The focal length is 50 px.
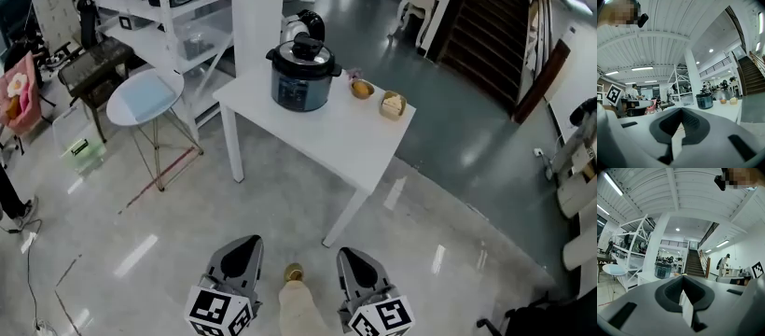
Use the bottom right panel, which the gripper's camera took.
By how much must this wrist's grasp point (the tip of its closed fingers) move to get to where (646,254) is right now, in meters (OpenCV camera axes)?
(-0.929, 0.006, 1.077)

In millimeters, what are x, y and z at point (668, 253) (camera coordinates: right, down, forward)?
(-2162, 260, 8520)

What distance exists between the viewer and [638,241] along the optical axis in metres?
1.537

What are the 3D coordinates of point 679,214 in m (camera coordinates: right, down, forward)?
(-0.072, -1.357, 1.505)

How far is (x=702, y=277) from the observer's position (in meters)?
2.771

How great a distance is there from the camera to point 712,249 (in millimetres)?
4718

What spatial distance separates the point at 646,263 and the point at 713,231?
3.640m

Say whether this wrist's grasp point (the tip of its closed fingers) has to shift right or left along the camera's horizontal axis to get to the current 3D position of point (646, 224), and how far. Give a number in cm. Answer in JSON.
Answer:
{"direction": "left", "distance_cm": 100.6}

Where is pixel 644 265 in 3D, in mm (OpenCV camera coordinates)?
(-980, 357, 1130)

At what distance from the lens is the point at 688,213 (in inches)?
55.08

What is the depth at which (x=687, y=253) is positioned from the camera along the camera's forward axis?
3.119m

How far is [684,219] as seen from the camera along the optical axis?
5291 millimetres

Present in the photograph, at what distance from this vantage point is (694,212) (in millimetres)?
1383

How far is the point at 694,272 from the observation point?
120.90 inches

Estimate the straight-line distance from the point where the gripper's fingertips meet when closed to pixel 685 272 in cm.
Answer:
302.7

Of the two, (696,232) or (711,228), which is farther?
(696,232)

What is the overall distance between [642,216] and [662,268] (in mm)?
2817

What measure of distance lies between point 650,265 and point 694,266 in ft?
10.520

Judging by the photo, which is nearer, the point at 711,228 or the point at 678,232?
the point at 711,228

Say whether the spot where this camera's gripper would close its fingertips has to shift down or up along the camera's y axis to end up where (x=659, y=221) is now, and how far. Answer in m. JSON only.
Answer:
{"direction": "up", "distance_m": 1.031}

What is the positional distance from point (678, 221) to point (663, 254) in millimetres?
5765

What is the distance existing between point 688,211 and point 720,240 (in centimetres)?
287.0

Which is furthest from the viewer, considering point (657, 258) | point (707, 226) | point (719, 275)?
point (657, 258)

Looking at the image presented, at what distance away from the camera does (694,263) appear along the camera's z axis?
4.001 m

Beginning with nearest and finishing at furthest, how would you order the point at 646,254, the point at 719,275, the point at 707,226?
the point at 646,254 → the point at 719,275 → the point at 707,226

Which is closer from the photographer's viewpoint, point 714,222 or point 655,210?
point 655,210

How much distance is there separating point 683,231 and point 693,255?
4148 millimetres
